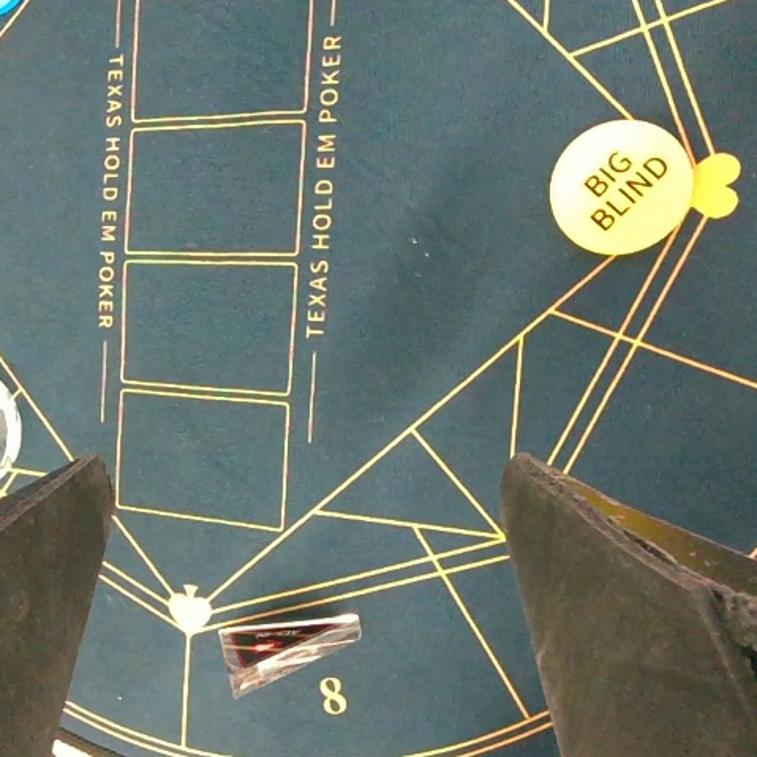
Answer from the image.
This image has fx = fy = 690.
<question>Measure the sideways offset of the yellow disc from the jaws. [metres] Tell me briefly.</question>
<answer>It's 0.121 m to the right.</answer>
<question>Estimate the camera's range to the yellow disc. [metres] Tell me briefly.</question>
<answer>0.259 m from the camera.</answer>
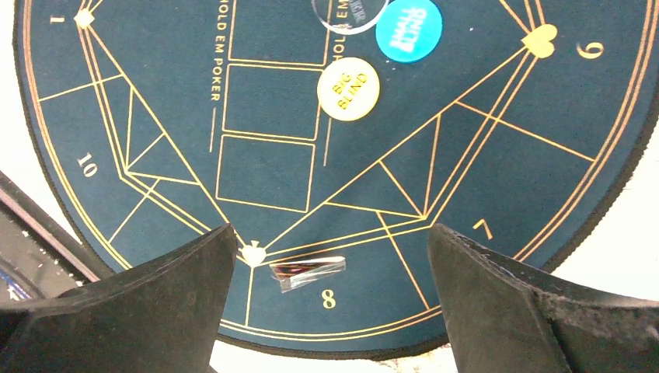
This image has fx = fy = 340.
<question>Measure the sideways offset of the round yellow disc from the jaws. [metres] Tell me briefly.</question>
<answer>It's 0.014 m to the right.</answer>
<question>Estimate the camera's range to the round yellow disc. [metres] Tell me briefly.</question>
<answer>0.273 m from the camera.</answer>
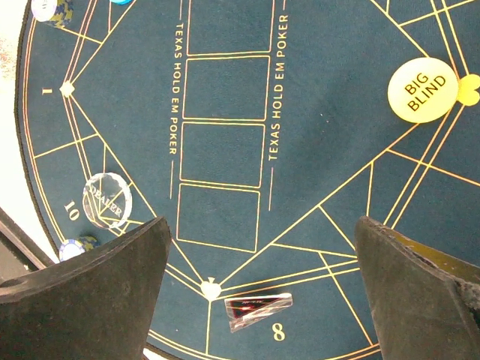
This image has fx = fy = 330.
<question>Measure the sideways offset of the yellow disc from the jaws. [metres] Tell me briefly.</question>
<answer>It's 0.128 m to the right.</answer>
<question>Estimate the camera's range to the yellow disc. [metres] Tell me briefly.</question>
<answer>0.253 m from the camera.</answer>
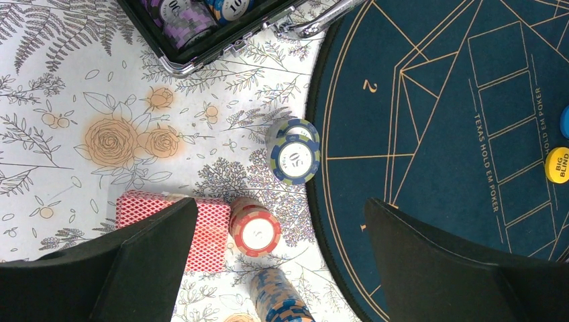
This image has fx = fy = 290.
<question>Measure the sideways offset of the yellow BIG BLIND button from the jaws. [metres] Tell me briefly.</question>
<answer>It's 0.372 m to the right.</answer>
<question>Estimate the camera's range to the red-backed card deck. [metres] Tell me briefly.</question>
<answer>0.236 m from the camera.</answer>
